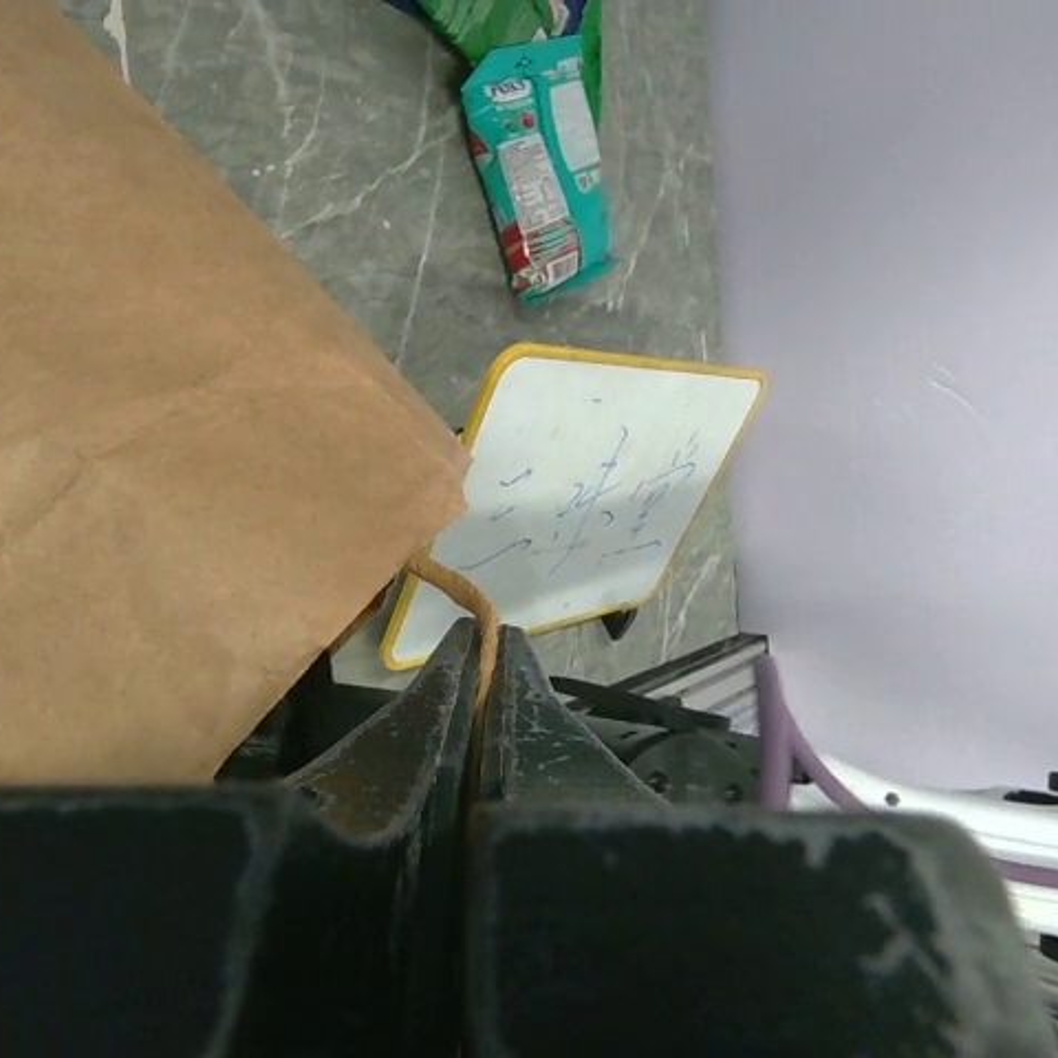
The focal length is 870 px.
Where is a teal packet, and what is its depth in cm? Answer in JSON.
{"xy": [534, 133], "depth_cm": 60.0}
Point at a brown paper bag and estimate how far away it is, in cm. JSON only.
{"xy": [126, 468], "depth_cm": 14.9}
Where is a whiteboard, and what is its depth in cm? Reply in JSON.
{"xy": [602, 450], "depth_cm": 53.9}
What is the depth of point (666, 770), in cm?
22.9
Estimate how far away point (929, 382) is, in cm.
80.1
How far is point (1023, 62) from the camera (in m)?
0.722
